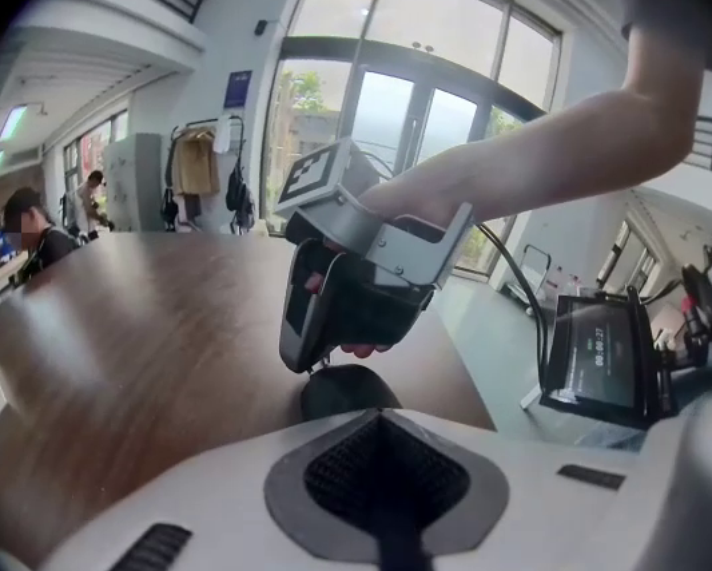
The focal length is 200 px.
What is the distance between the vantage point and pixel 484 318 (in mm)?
1888

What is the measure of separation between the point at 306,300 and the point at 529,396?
4.954 feet

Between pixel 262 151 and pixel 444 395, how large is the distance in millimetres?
3188

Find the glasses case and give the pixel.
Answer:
(341, 389)

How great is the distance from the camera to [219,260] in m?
0.433

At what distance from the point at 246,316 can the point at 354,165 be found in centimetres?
24.5

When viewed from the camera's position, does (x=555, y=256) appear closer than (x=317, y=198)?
No

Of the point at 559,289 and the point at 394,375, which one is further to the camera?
the point at 559,289

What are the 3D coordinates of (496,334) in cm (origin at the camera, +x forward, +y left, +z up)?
(165.6, -135.9, -45.6)

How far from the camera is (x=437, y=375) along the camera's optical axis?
0.752ft

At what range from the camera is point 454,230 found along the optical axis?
0.112 meters

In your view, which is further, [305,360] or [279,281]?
[279,281]

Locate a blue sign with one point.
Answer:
(237,90)

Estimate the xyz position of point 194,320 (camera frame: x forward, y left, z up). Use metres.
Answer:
(0.249, 0.231, -0.043)

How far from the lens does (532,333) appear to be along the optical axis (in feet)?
5.771

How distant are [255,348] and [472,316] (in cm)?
216.9

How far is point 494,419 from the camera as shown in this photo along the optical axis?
0.866 metres

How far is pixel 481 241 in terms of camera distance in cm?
274.0

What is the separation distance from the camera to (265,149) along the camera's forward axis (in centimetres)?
238.4
